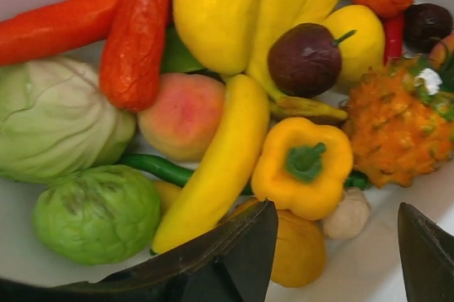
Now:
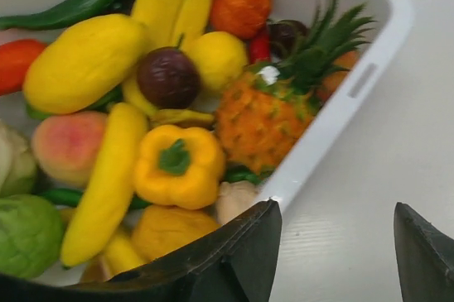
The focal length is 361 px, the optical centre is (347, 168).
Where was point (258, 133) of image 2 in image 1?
[403, 149]
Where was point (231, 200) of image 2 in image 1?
[345, 211]
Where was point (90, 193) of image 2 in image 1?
[200, 181]
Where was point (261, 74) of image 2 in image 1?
[422, 78]
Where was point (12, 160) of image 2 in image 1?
[115, 122]
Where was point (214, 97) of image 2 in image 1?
[340, 84]
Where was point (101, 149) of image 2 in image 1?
[219, 131]
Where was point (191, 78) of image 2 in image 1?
[333, 63]
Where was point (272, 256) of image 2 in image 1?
on the gripper
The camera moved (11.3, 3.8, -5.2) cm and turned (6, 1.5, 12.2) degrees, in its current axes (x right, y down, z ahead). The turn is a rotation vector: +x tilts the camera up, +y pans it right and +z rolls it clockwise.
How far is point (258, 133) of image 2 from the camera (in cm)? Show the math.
In image 1: (403, 149)
Lens distortion: small
With the camera's turn undone = (403, 149) rotated by (-6, -1.5, -12.2) degrees = (392, 176)
Shift in x = 392 - 258 = 134 px
Pixels from centre = 392 - 347 = 45 px
Depth = (focal length · move right - pixels from centre · move ahead) / shift = (361 · 11.3 - 45 · (-5.2)) / 134 = (4079.3 - (-234)) / 134 = 4313.3 / 134 = 32.2 cm
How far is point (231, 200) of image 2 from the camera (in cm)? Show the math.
In image 1: (345, 211)
Lens distortion: small
With the camera's turn undone = (345, 211) rotated by (-6, -1.5, -12.2) degrees = (349, 250)
Shift in x = 349 - 231 = 118 px
Pixels from centre = 349 - 347 = 2 px
Depth = (focal length · move right - pixels from centre · move ahead) / shift = (361 · 11.3 - 2 · (-5.2)) / 118 = (4079.3 - (-10.4)) / 118 = 4089.7 / 118 = 34.7 cm
